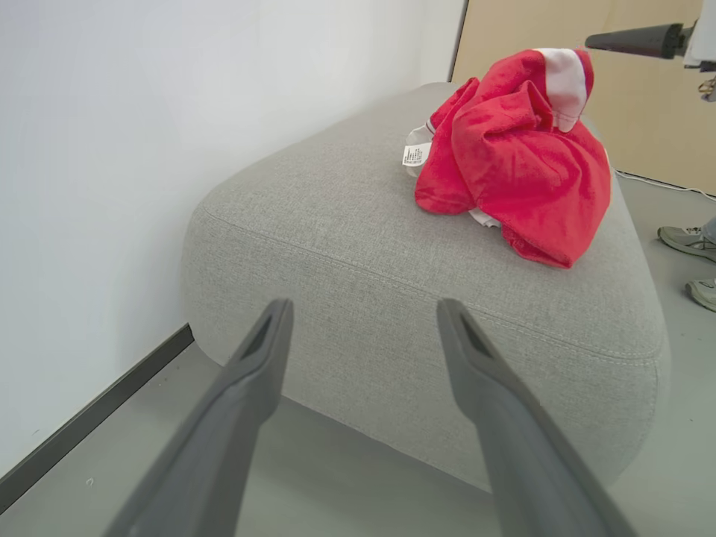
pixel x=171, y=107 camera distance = 45 centimeters
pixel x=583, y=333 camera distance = 29 centimeters
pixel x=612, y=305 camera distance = 31 centimeters
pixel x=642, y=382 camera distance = 29 centimeters
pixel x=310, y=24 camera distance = 62 centimeters
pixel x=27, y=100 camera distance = 32 centimeters
